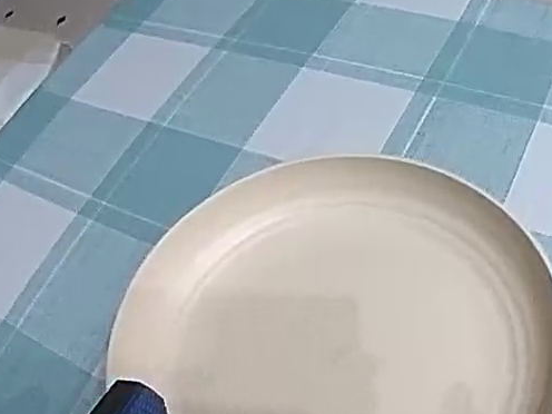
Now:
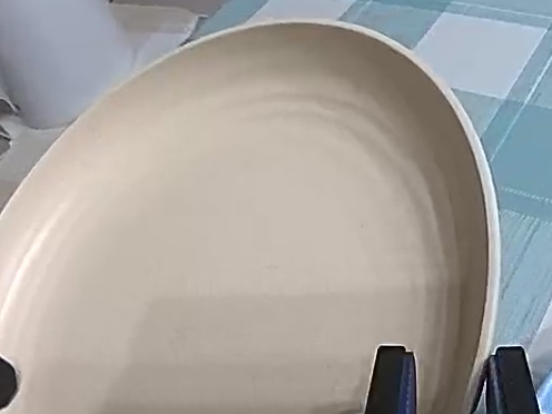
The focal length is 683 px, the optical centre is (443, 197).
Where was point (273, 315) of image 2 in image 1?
out of view
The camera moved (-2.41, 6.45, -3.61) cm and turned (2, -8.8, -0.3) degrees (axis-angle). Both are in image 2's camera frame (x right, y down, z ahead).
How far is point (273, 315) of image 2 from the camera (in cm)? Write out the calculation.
In image 1: out of view, so can't triangulate
Depth by eye ≈ 17.8 cm
